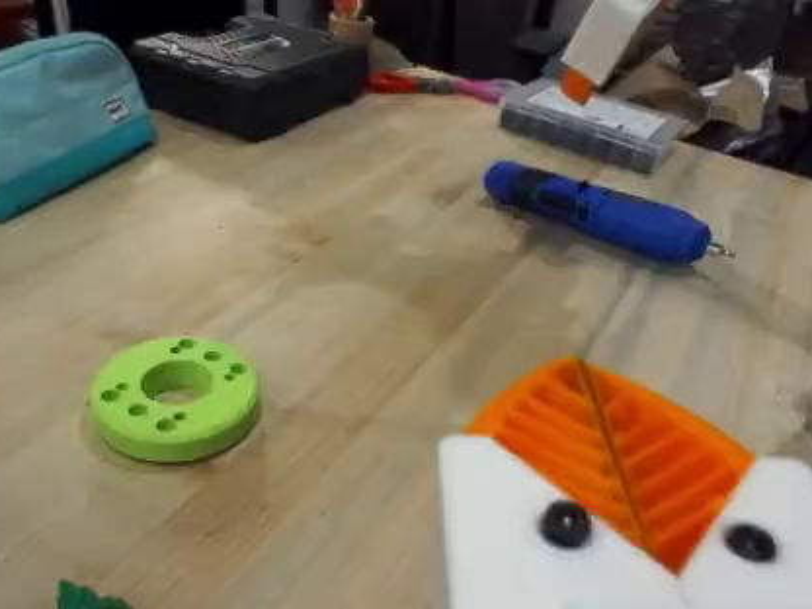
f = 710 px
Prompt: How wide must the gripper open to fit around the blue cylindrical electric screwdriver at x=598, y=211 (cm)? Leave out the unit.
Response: 4.5

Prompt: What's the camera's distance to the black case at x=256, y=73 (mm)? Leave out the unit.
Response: 692

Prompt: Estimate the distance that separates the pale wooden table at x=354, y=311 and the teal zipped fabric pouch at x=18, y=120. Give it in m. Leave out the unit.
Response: 0.298

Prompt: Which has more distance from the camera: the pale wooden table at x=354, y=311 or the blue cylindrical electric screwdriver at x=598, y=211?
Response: blue cylindrical electric screwdriver

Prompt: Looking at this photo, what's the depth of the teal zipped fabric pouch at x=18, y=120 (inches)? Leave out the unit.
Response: 21.2

